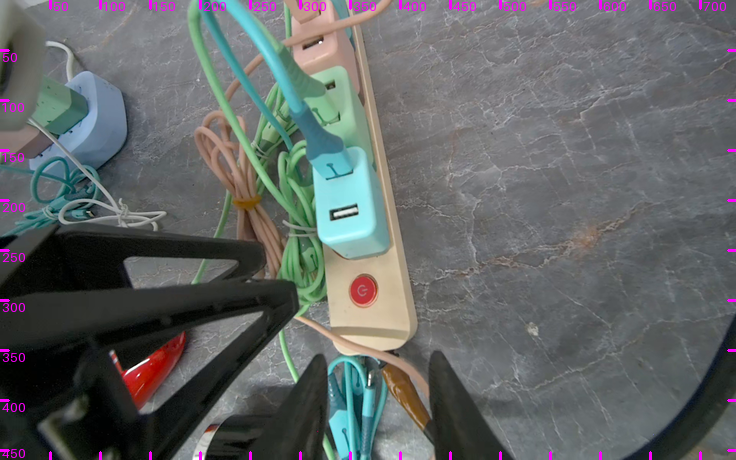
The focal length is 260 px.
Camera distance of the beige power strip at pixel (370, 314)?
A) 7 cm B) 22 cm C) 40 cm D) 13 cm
D
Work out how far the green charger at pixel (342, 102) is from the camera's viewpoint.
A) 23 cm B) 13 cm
B
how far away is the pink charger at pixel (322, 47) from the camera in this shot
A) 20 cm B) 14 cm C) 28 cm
B
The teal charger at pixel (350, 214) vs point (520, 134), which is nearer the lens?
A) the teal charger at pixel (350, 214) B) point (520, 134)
A
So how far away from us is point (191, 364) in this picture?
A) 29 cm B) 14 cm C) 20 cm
C
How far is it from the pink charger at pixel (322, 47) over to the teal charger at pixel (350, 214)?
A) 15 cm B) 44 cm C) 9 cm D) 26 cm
C
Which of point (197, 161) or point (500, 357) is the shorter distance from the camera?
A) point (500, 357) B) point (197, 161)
A
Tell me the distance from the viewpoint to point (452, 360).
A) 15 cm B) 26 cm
A
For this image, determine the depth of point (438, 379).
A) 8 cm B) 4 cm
A
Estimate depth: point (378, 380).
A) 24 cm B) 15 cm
B
